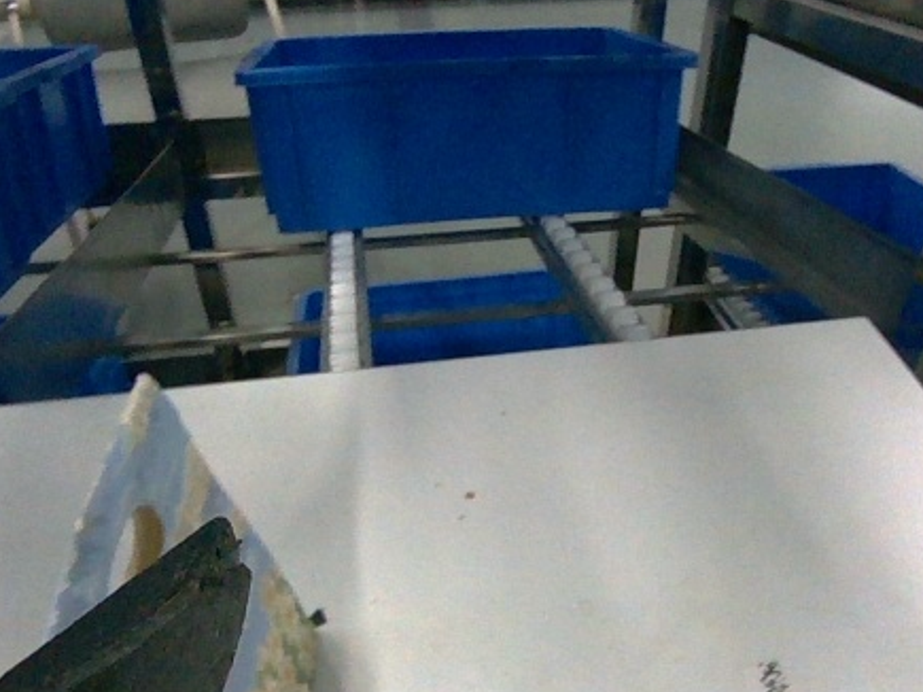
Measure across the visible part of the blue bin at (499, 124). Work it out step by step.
Real size ≈ 43.3 cm
Edges: (256, 137), (676, 116)
Apparent size = √((676 − 256)² + (137 − 116)²) = 421 px
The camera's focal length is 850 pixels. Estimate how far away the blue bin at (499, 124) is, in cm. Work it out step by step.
Depth = focal length × real size / apparent size = 850 × 43.3 / 421 = 87.4 cm
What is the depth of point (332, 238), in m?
0.881
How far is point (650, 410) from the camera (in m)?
0.484
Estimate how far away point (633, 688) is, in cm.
34.4
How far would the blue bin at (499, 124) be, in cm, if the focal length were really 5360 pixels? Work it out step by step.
Depth = focal length × real size / apparent size = 5360 × 43.3 / 421 = 551.3 cm
